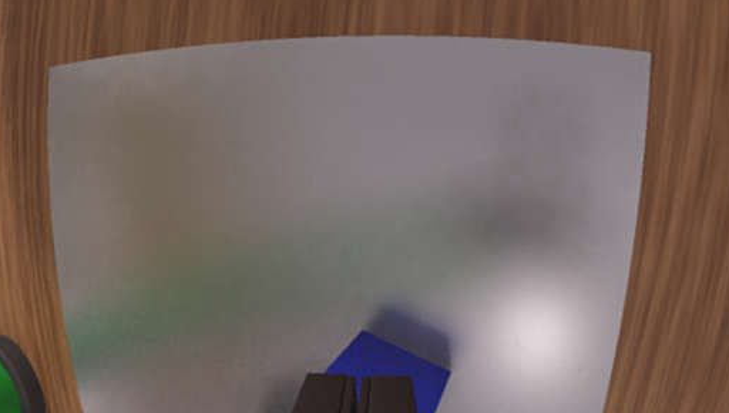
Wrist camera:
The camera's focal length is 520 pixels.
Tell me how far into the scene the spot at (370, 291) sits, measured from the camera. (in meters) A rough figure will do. The spot at (370, 291) sits about 0.25 m away.
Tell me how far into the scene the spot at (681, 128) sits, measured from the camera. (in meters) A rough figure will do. The spot at (681, 128) sits about 0.19 m away.
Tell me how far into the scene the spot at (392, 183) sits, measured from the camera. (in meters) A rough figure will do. The spot at (392, 183) sits about 0.24 m away.
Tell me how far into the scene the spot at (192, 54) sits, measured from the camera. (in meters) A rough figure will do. The spot at (192, 54) sits about 0.27 m away.
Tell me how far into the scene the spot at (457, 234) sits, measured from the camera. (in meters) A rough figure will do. The spot at (457, 234) sits about 0.23 m away.
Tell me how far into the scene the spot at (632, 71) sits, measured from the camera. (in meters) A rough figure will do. The spot at (632, 71) sits about 0.20 m away.
